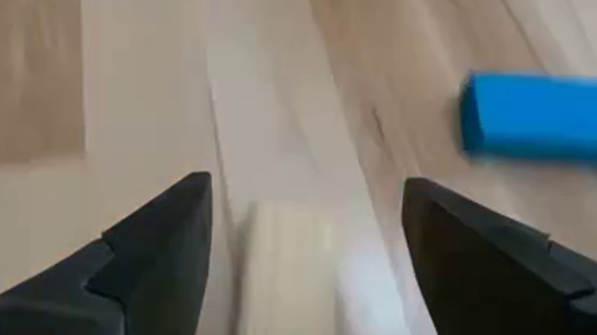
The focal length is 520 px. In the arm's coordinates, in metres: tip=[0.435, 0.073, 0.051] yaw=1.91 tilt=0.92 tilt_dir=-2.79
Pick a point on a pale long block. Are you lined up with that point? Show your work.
Pale long block: at (288, 297)
Going straight down, the gripper lands at: (302, 262)
Error right in the image ≈ -0.004 m
Error up in the image ≈ -0.009 m
Image right, in the arm's axes = (cos(yaw), sin(yaw)) = (cos(1.91), sin(1.91)) = (-0.333, 0.943)
Image up, in the arm's axes = (-sin(yaw), cos(yaw)) = (-0.943, -0.333)
Move = error right × image right + error up × image up = -0.004 × (-0.333, 0.943) + (-0.009) × (-0.943, -0.333) = (0.010, -0.001) m
Goal = tip + move = (0.435, 0.073) + (0.010, -0.001) = (0.445, 0.072) m
Length of the move = √(0.010² + (-0.001)²) = 0.010 m
Lined up (within 0.02 m)? 0.010 < 0.02, so yes
